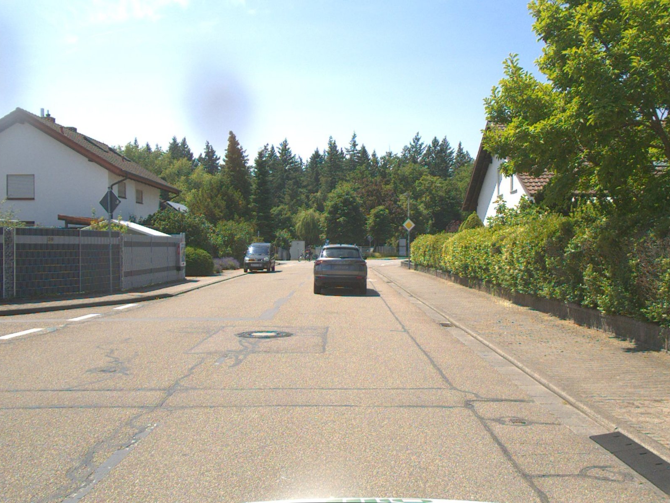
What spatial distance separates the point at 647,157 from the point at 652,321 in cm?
409

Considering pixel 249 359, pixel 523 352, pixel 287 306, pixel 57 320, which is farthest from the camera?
pixel 287 306

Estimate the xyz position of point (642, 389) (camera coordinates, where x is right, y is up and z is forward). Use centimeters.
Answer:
(331, -142, 724)

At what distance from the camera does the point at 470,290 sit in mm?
22681

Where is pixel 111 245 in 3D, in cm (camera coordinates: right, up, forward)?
(-710, 18, 2156)

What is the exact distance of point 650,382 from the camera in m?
7.55

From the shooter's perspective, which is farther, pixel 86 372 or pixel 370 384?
pixel 86 372

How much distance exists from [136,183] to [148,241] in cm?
1817

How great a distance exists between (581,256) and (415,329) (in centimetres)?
348

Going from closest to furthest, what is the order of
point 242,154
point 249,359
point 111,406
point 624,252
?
point 111,406 → point 249,359 → point 624,252 → point 242,154

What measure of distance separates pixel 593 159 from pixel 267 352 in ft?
25.9

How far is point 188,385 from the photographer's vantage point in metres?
7.34

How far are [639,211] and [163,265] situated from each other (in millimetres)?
21311

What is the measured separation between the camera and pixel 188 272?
36047mm

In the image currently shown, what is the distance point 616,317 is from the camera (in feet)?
37.4

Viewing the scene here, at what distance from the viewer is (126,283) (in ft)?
78.0

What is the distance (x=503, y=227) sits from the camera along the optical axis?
21.4m

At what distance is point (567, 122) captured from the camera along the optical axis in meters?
10.8

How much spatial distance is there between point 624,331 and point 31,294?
15396 millimetres

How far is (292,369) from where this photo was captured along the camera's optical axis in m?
8.40

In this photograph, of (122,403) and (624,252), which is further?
(624,252)

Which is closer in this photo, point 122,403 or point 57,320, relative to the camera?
point 122,403

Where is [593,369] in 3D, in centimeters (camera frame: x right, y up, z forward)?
(321, -139, 835)
